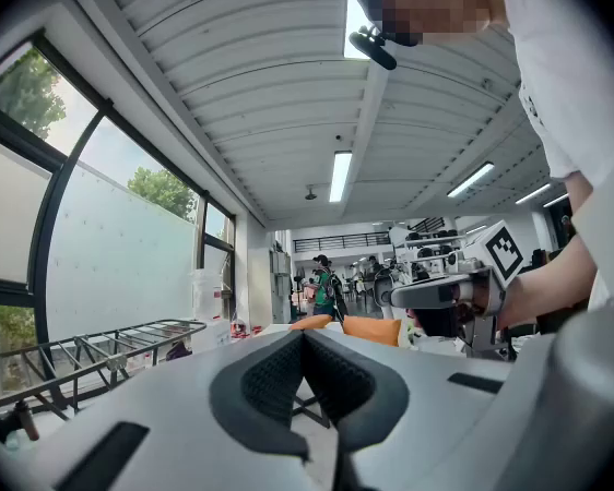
- the spot at [189, 214] camera depth: 1.9 m.
- front-most of the spot at [388, 172], the spot at [161, 152]: The spot at [161, 152].
- closer to viewer the spot at [275, 207] vs the spot at [258, 297]: The spot at [258, 297].
- d(the spot at [232, 325], the spot at [258, 297]): 0.6 m.
- distance the spot at [275, 207] to the spot at [388, 172]: 2.4 m.
